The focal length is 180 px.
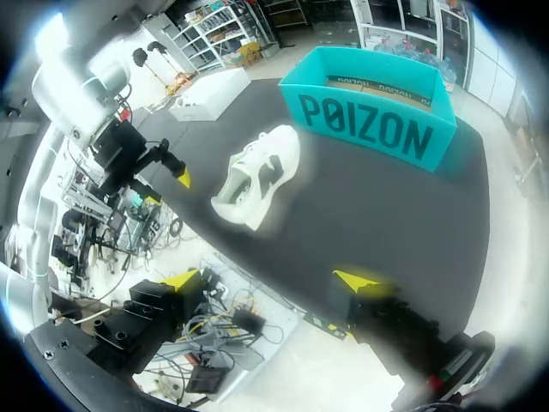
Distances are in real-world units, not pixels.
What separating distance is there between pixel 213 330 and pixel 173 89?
5.501 metres

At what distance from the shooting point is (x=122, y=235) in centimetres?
156.5

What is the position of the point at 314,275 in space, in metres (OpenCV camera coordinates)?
(0.090, 0.133, 0.329)

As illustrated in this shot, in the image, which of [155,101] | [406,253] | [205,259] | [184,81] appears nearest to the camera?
[406,253]

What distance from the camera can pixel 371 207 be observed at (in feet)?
1.095

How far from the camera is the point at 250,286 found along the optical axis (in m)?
1.038

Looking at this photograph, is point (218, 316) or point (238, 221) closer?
point (238, 221)

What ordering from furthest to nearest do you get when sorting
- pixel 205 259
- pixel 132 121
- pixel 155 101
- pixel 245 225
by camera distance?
pixel 155 101, pixel 132 121, pixel 205 259, pixel 245 225

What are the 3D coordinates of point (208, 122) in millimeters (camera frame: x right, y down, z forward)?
(-268, -380, 710)

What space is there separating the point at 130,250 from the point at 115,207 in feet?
2.198

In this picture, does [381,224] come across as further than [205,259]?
No

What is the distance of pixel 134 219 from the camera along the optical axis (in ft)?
5.456

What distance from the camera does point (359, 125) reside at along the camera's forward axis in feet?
1.110

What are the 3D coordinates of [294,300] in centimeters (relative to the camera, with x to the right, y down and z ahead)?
(5.2, 18.5, 32.5)

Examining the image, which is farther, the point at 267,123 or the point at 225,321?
the point at 225,321

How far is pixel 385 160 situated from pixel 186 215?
1.905 feet

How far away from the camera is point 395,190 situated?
322 millimetres

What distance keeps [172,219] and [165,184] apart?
4.027 ft

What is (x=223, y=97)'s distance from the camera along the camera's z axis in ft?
2.180

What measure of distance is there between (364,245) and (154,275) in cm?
195.6

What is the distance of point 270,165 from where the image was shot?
15.03 inches

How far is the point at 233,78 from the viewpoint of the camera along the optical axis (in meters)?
0.657

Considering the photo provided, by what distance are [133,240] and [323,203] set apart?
2.201 meters
